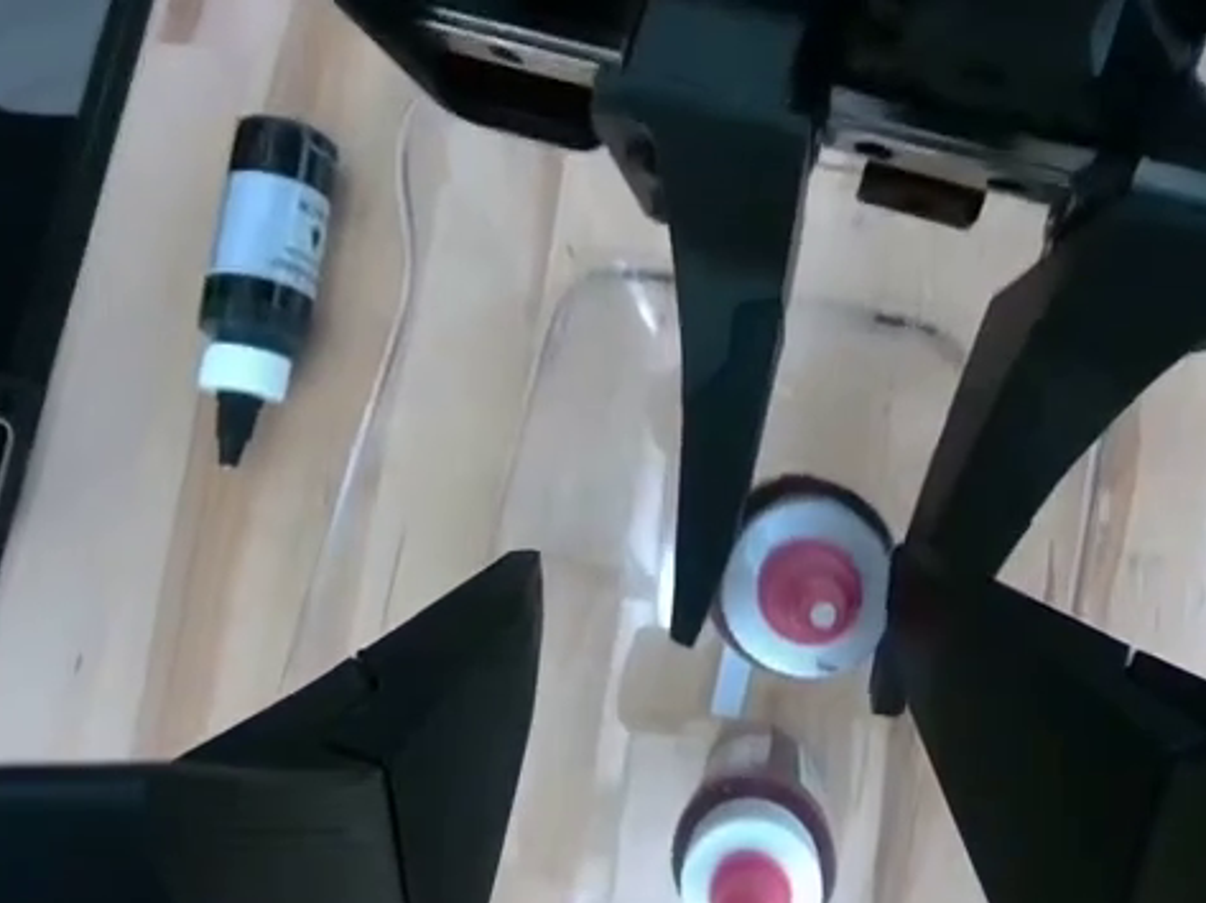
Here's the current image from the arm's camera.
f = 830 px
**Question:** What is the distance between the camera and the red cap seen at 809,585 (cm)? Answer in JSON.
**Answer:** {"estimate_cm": 12.1}

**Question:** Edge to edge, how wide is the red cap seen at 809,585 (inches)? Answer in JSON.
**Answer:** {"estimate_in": 0.6}

